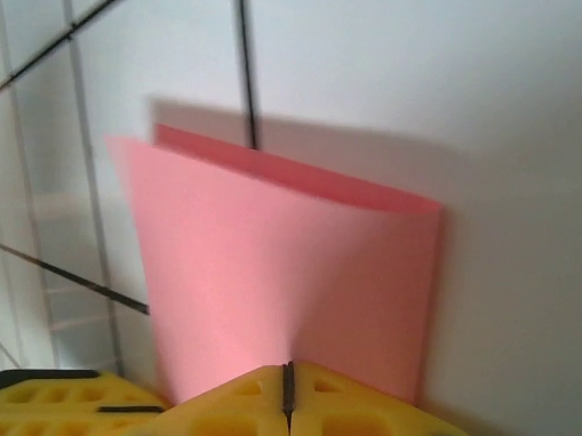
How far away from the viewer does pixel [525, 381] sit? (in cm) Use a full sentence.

The depth of pixel [525, 381] is 6.4 cm.

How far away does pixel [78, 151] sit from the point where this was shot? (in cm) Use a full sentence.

The distance from the camera to pixel [78, 151] is 17.8 cm.

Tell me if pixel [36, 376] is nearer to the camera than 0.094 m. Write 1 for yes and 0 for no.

0

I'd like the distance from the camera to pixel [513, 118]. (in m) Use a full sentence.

Seen from the camera, pixel [513, 118] lies at a depth of 0.060 m.

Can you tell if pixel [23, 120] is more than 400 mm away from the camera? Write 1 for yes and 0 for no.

0

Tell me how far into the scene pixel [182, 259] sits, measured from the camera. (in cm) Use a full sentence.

In this image, the depth of pixel [182, 259] is roughly 12.9 cm.

